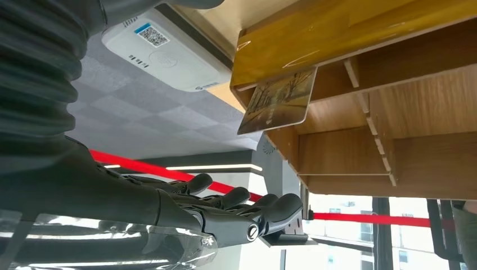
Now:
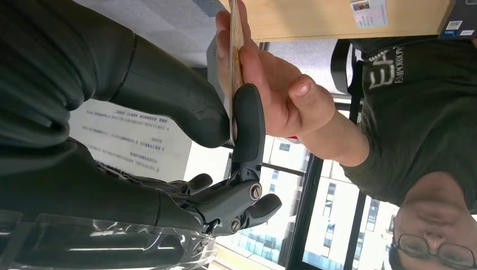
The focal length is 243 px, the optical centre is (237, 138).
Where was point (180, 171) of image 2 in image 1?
[235, 259]
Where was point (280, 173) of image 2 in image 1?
[342, 249]
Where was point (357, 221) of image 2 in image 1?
out of view
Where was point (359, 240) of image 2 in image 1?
out of view
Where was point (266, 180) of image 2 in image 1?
[327, 259]
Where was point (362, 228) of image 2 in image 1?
out of view
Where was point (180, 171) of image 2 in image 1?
[234, 259]
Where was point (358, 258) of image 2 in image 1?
out of view
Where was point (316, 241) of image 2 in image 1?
out of view
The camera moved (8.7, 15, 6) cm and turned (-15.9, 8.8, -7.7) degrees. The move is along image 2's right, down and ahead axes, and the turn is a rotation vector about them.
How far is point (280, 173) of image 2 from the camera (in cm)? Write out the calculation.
In image 1: (342, 249)
Lens distortion: small
With the camera's turn undone = (342, 249) rotated by (15.9, -8.8, 7.7) degrees = (284, 181)
Disparity in y = 181 - 173 = 8 px, too small to triangulate
Estimated depth ≈ 383.4 cm
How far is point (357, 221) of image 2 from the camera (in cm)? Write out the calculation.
In image 1: out of view, so can't triangulate
Estimated depth ≈ 317.5 cm
